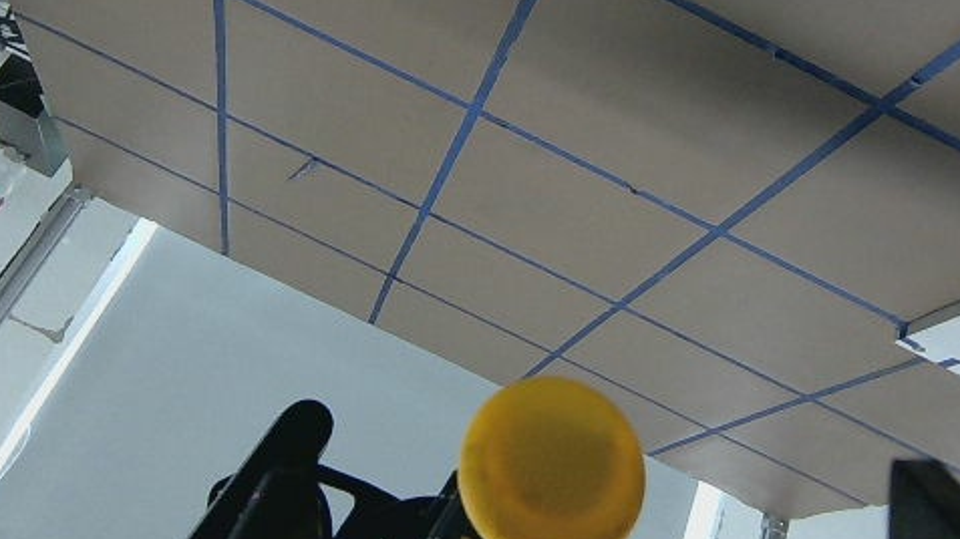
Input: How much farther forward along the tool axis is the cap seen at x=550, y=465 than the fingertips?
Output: 0.039 m.
